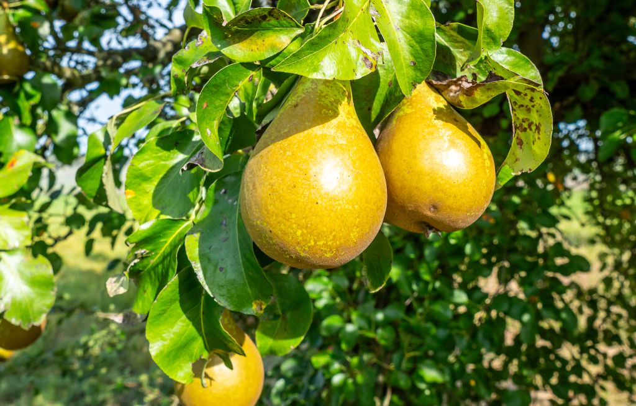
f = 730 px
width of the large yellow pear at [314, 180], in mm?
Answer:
70mm
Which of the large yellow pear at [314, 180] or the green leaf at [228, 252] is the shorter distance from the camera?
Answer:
The large yellow pear
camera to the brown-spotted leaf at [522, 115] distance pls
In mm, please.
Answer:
397mm
